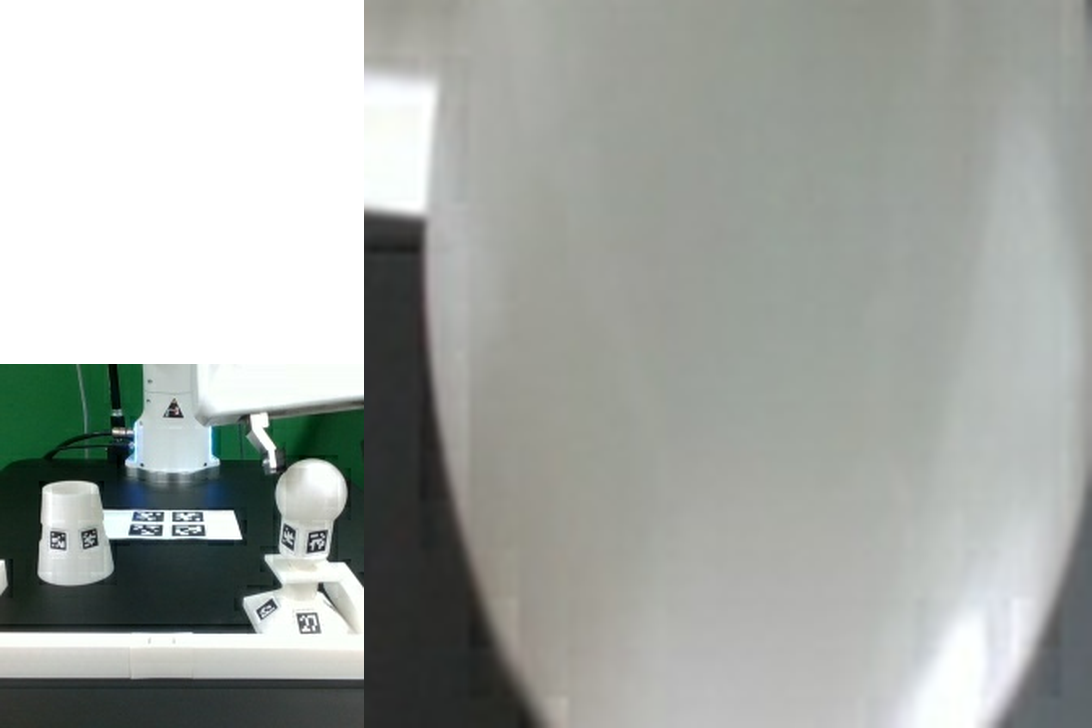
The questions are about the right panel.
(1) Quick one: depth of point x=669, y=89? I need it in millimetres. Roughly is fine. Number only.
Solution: 67
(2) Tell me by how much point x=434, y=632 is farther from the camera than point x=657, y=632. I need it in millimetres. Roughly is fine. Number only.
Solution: 232
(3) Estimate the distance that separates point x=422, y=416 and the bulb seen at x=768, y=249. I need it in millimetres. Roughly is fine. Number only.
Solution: 223
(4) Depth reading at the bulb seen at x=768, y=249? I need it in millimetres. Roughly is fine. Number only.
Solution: 66
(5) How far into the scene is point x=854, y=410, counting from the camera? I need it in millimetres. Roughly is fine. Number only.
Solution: 68
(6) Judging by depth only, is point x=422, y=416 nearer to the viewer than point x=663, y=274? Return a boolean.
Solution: False
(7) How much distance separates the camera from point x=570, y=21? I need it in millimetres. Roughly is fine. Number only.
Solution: 69
